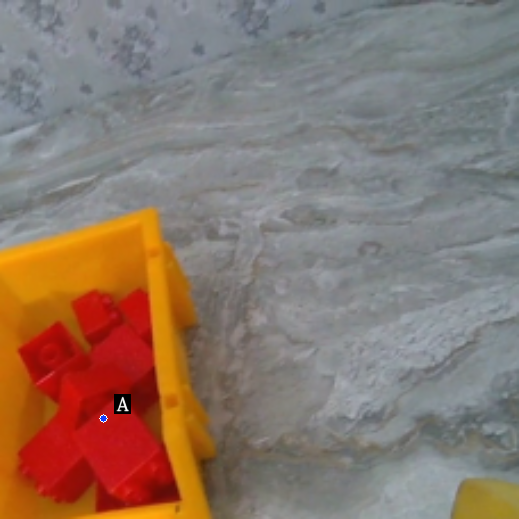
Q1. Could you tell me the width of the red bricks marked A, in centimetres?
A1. Approx. 3 centimeters.

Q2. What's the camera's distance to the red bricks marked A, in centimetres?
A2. Approx. 26 centimeters.

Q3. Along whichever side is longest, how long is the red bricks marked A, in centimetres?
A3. Approx. 5 centimeters.

